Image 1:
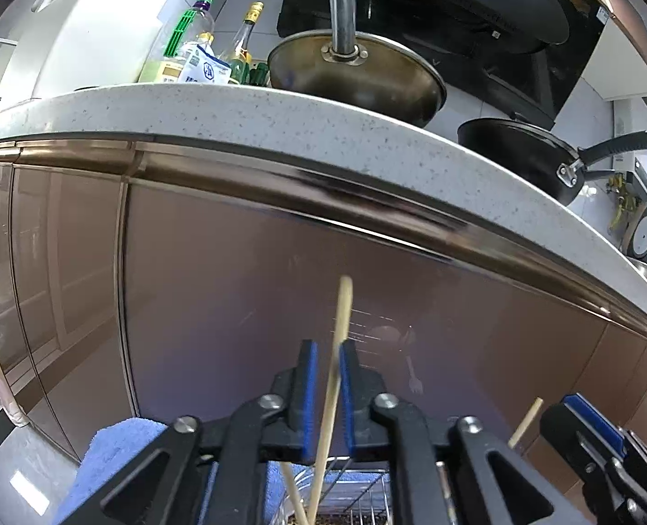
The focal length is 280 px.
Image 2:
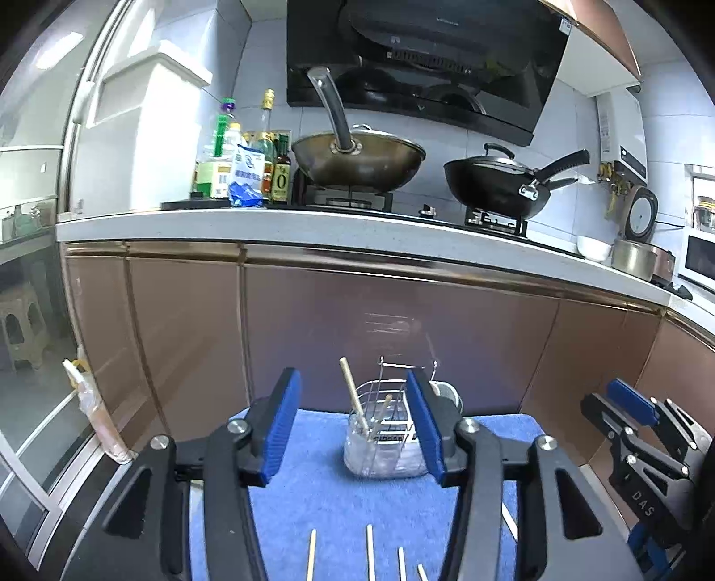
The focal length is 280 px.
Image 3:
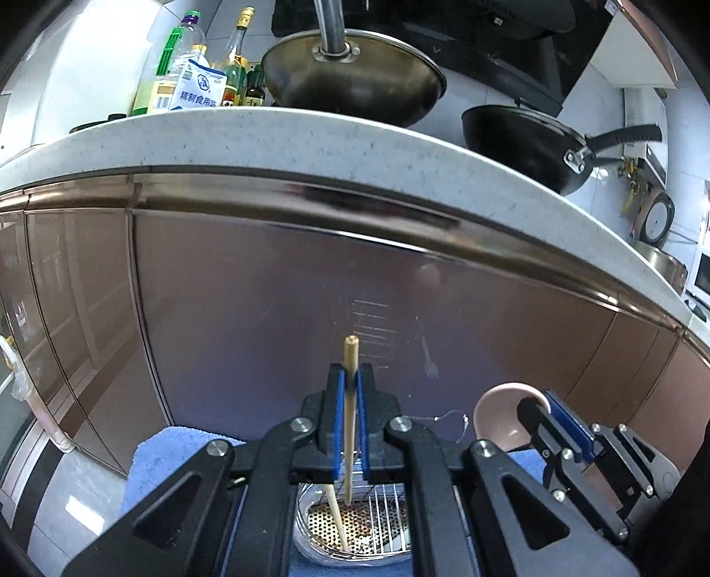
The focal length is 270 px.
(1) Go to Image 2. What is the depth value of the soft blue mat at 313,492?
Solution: ~302 millimeters
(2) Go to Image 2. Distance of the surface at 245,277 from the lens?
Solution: ~388 millimeters
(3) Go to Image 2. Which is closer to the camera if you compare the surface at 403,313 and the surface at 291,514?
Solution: the surface at 291,514
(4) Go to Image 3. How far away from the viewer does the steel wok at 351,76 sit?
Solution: ~277 millimeters
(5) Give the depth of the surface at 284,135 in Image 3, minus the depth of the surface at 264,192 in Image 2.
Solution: -502 millimeters
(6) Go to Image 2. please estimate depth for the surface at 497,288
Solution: ~395 millimeters
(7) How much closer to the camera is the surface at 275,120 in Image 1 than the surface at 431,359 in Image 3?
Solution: 77 millimeters
